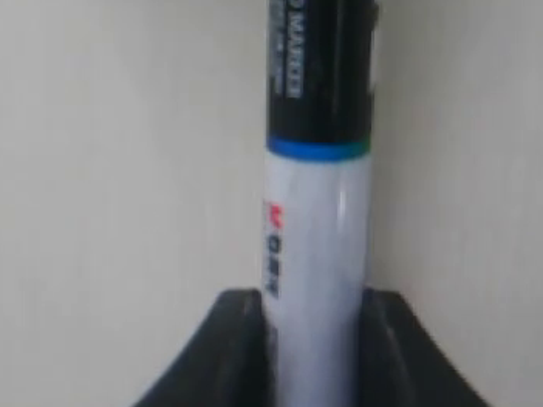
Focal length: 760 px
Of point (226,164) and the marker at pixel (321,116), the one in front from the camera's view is the marker at pixel (321,116).
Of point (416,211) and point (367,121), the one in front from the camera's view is point (367,121).
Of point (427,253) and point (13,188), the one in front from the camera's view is point (427,253).
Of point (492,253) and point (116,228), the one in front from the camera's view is point (492,253).
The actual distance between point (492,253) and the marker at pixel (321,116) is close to 4.4 cm.
